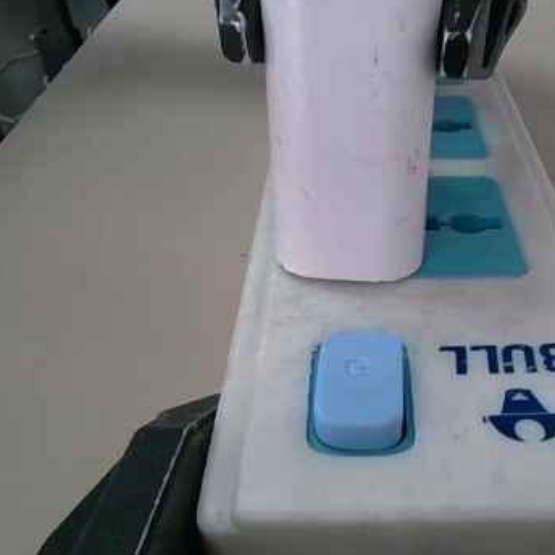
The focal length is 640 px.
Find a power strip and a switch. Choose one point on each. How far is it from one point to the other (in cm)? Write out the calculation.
Power strip: at (542, 452), depth: about 7.3 cm
Switch: at (357, 389), depth: about 7.5 cm
Offset in the image plane: about 2.2 cm
Depth offset = 7.5 - 7.3 = 0.2 cm
Distance = sqrt(offset in the image plane^2 + depth offset^2) = sqrt(2.2^2 + 0.2^2) = 2.2 cm
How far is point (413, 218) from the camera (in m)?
0.092
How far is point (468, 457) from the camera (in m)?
0.073
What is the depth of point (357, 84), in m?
0.078
